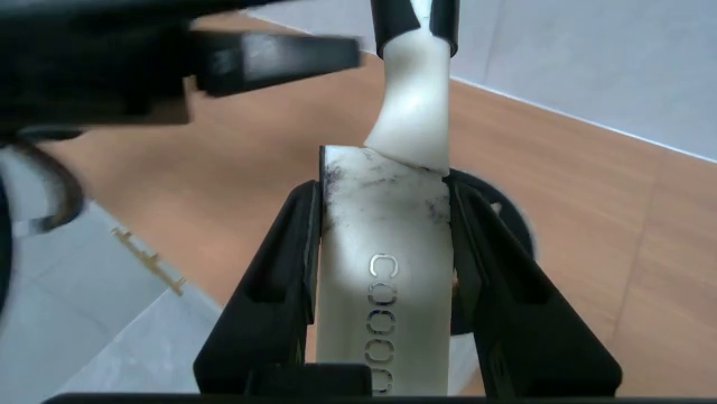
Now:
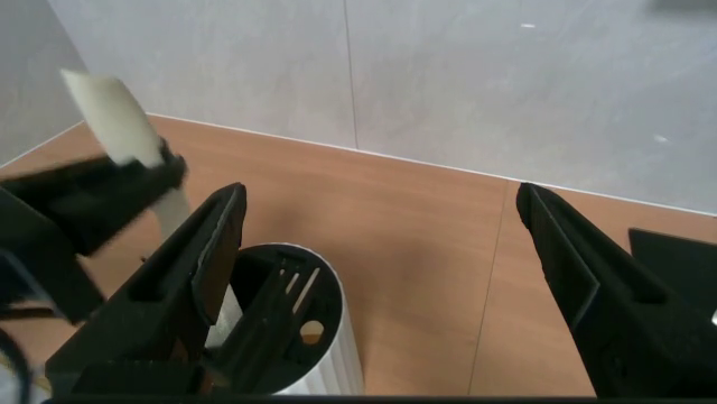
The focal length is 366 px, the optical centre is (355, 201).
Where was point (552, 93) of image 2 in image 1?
out of view
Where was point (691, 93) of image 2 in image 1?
out of view
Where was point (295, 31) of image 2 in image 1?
out of view
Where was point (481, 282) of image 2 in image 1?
[624, 256]
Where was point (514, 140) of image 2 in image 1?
[701, 99]
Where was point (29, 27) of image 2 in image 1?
out of view
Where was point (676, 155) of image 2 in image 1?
out of view
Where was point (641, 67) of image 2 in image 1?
out of view
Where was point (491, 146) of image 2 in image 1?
[663, 103]
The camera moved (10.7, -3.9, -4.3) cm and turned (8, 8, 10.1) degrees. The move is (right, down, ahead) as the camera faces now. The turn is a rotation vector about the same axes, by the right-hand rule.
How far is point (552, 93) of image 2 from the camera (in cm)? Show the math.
In image 1: out of view, so can't triangulate
Depth by eye ≈ 55.0 cm
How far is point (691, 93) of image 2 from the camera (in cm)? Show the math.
In image 1: out of view, so can't triangulate
Depth by eye ≈ 48.3 cm
